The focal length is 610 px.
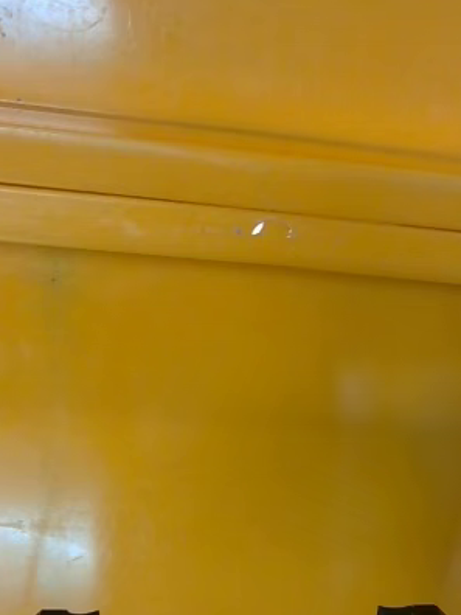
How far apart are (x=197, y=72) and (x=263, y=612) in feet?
0.79

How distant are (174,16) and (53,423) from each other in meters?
0.16

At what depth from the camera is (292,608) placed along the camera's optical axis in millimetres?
286

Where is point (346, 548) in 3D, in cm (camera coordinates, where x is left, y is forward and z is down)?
(-5.5, 27.8, 11.3)

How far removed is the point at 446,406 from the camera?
0.26m

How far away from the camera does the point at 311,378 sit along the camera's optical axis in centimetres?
25.3

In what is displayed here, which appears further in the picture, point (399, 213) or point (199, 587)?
point (199, 587)

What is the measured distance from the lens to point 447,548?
28.2 centimetres

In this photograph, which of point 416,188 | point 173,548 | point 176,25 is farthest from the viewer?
point 173,548

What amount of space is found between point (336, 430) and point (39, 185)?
160 mm

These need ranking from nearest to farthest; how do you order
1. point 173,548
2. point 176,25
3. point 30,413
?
1. point 176,25
2. point 30,413
3. point 173,548

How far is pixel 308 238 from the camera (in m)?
0.17

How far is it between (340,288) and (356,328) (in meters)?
0.02

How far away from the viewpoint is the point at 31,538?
10.53 inches

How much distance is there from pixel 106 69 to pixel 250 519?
0.19m

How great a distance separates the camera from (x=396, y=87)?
0.733ft

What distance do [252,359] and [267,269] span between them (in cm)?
3.8

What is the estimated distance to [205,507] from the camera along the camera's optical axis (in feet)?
0.88

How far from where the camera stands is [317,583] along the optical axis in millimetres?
283

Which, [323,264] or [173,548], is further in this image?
[173,548]

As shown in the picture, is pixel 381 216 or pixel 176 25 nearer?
pixel 381 216

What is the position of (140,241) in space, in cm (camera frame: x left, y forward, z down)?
(2.5, 17.1, -1.8)

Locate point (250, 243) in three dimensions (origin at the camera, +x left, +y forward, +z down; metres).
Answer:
(-0.006, 0.172, -0.018)
